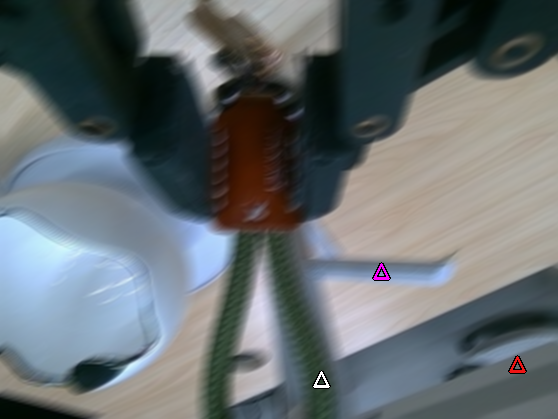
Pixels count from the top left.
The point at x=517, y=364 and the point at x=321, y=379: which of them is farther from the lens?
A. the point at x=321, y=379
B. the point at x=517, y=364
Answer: B
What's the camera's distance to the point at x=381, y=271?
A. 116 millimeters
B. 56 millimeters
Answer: A
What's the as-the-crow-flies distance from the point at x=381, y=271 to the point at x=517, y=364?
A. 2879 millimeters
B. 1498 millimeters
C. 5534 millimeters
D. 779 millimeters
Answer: B
